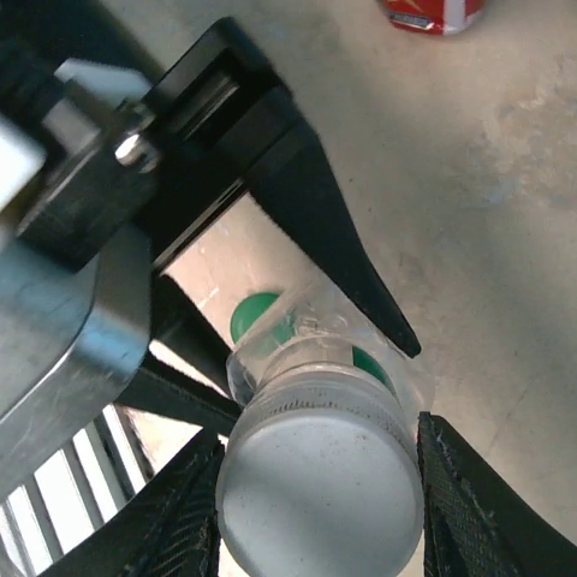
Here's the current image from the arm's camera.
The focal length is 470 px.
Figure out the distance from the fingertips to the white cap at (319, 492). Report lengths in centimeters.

1.7 centimeters.

